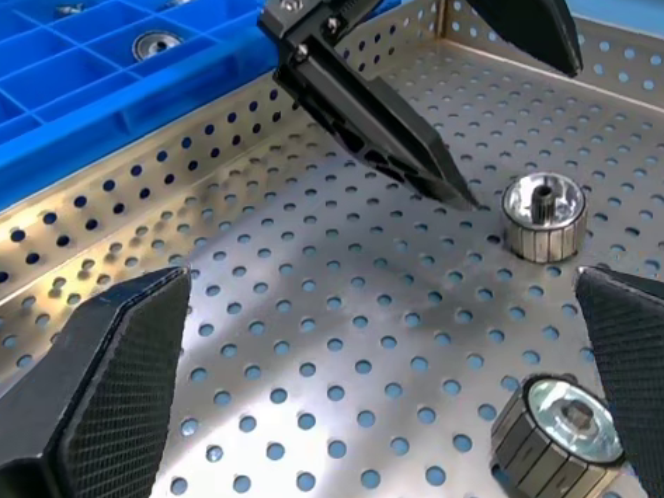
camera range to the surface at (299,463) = 0.19 metres
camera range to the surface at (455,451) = 0.19 metres
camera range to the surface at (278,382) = 0.21 metres
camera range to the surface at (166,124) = 0.27 metres
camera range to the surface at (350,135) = 0.17 metres
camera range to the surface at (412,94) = 0.34 metres
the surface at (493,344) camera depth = 0.22 metres
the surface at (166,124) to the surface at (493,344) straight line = 0.18 metres
